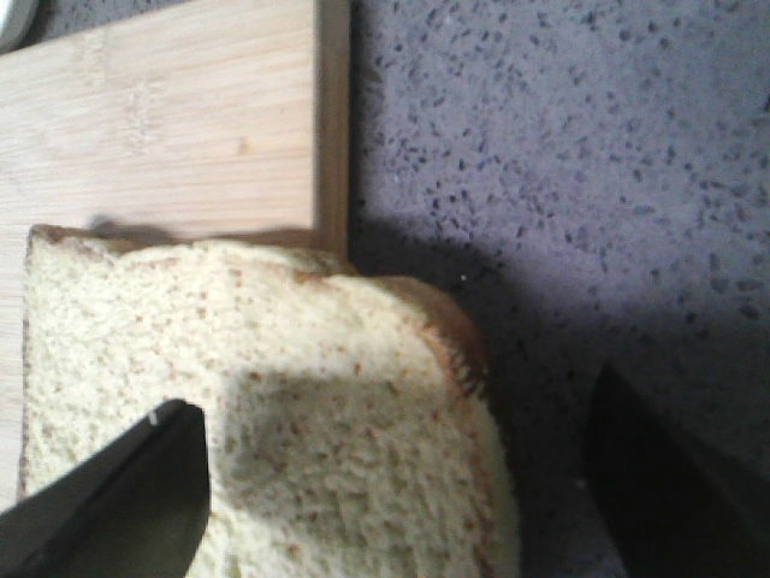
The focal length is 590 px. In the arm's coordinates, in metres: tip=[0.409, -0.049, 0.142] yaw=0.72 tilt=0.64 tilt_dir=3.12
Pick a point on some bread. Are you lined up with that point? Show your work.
Bread: at (326, 399)
Spot straight below the gripper: (396, 437)
Offset right in the image ≈ -0.015 m
Offset up in the image ≈ 0.006 m
Image right, in the arm's axes = (cos(yaw), sin(yaw)) = (cos(0.72), sin(0.72)) = (0.752, 0.659)
Image up, in the arm's axes = (-sin(yaw), cos(yaw)) = (-0.659, 0.752)
Move = offset right * image right + offset up * image up = -0.015 * (0.752, 0.659) + 0.006 * (-0.659, 0.752) = (-0.015, -0.005) m
New position = tip + move = (0.409, -0.049) + (-0.015, -0.005) = (0.394, -0.054) m
Distance to move = sqrt((-0.015)^2 + (-0.005)^2) = 0.016 m
Lined up (within 0.02 m)? 0.016 < 0.02, so yes
